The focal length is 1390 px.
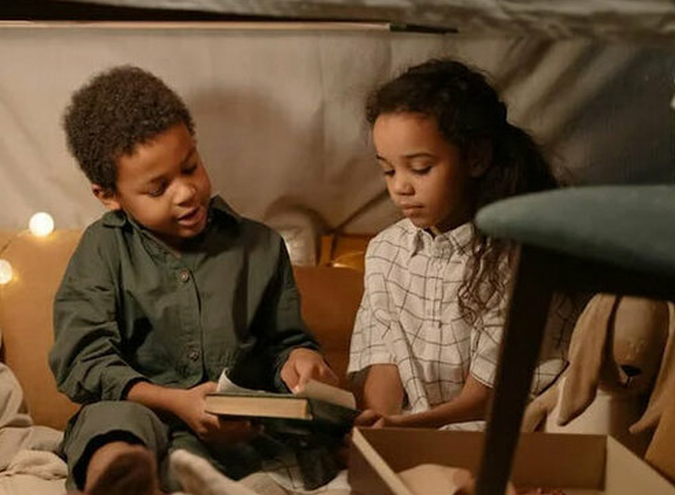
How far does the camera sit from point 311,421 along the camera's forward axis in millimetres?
1684

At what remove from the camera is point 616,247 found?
1.14 metres

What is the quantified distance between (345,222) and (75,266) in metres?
0.57

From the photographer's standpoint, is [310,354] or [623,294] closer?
[623,294]

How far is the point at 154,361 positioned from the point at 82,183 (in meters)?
0.56

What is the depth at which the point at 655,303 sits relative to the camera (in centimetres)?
179

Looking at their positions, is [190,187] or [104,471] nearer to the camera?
[104,471]

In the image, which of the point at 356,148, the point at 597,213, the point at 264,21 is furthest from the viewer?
the point at 356,148

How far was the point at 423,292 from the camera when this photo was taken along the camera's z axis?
2021 mm

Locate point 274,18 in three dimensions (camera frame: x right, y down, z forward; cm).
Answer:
(-7, -27, 162)

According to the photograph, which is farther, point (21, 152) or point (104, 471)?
point (21, 152)

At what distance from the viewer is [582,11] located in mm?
1342

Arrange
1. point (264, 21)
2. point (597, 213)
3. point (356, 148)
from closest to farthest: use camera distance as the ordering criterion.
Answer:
point (597, 213) < point (264, 21) < point (356, 148)

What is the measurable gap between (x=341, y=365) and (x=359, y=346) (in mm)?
142

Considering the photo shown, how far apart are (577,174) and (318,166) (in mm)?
427

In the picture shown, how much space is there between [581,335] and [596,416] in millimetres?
125

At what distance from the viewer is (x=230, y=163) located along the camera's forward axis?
7.69 feet

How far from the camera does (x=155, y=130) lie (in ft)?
6.28

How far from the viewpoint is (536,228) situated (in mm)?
1210

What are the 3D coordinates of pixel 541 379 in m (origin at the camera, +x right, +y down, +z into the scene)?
(0.29, 0.19, 1.96)

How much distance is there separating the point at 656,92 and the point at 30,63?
104 centimetres

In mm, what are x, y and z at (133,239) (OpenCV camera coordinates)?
(-288, -12, 1956)

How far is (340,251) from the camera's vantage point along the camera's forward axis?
7.62ft
